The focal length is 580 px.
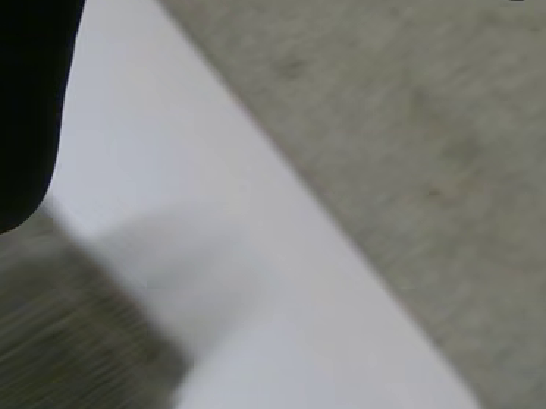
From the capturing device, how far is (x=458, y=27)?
1.806 feet

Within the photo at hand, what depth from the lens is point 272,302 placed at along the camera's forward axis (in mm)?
440

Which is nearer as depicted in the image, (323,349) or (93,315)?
(93,315)

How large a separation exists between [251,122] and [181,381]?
366 millimetres

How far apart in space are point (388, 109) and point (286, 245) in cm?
18.8

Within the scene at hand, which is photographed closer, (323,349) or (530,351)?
(323,349)

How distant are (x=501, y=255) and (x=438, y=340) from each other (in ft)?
0.397

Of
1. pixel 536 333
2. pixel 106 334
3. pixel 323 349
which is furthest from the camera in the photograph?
pixel 536 333

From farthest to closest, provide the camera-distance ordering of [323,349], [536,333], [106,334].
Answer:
[536,333], [323,349], [106,334]

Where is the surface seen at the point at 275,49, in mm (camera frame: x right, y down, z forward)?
(3, -169, 620)

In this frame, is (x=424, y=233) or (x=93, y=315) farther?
(x=424, y=233)

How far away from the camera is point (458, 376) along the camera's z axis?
0.638 m

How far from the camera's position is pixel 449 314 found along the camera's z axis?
626 millimetres

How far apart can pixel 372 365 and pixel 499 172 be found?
0.238 metres

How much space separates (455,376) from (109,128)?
451 millimetres

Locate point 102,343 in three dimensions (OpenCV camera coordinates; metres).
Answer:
(-0.084, 0.069, 0.303)

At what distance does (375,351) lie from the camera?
51.6 centimetres

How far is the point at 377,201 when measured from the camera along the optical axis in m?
0.623

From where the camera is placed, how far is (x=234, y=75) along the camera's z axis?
64.3cm

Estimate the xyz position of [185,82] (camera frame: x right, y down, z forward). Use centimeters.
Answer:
(-8.5, -12.0, 57.3)

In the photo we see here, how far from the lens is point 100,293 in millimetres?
322

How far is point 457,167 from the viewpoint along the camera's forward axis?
1.920ft

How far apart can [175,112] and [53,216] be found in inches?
8.23
